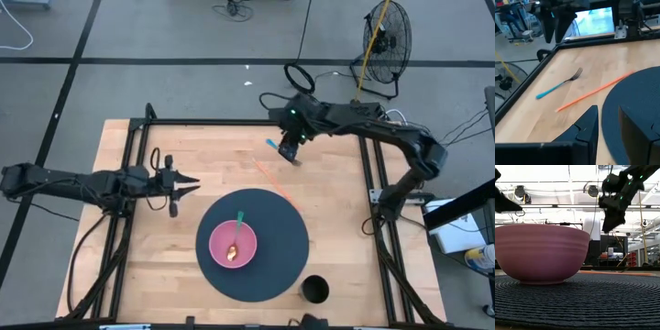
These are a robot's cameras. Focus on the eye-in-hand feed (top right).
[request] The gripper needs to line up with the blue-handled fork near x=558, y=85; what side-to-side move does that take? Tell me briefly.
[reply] That's 12.7 cm left.
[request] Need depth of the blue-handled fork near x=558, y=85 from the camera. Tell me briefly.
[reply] Depth: 48.6 cm.
